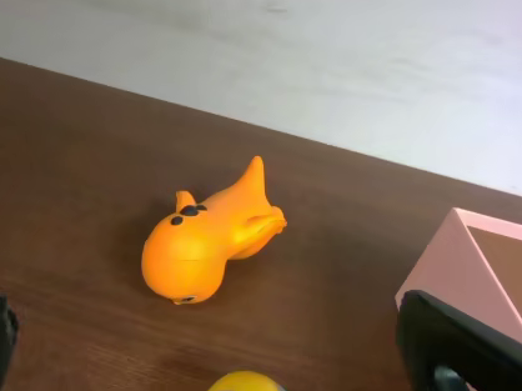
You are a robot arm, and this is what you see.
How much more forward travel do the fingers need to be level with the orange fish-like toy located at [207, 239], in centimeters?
16.7
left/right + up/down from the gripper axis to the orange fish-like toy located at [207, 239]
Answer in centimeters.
0.1 to the left, then 9.8 down
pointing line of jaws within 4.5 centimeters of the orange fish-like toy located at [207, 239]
no
